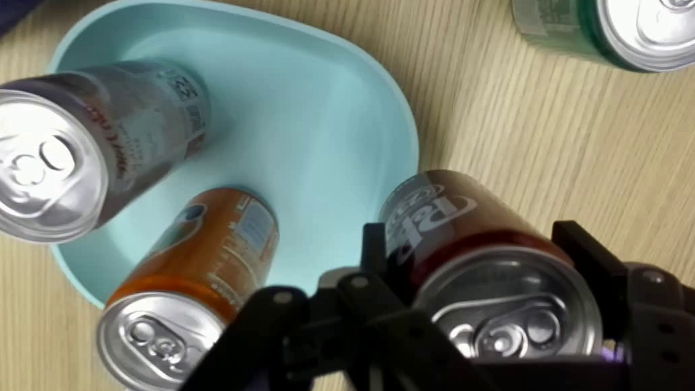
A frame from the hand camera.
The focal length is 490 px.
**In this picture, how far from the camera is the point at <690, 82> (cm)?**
about 26.8 centimetres

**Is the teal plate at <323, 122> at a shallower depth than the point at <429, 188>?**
no

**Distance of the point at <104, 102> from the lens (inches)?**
about 7.4 inches

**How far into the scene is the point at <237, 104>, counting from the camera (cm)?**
about 27.9 centimetres

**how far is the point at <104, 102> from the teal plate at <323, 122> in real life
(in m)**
about 0.121 metres

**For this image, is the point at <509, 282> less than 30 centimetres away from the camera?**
yes

